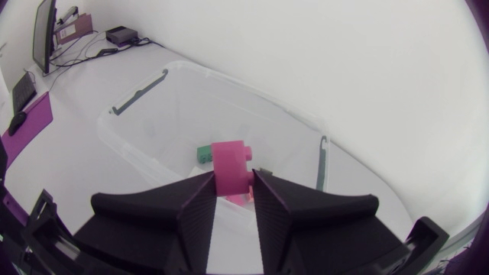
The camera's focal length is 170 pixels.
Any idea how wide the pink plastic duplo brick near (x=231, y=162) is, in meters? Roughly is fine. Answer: 0.02 meters
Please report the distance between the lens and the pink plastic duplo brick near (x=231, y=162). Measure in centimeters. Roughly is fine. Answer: 9 centimeters
